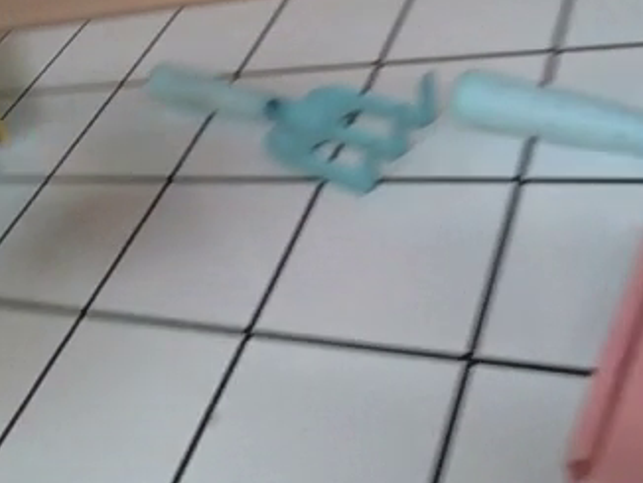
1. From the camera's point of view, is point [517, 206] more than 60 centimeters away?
no
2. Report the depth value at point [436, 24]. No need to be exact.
48 centimeters
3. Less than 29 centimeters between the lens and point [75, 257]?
no
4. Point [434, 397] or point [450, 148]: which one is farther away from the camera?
point [450, 148]
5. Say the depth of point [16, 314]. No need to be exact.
41 centimeters
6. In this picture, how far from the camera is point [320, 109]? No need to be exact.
44 centimeters
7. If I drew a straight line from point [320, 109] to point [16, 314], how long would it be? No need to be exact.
20 centimeters
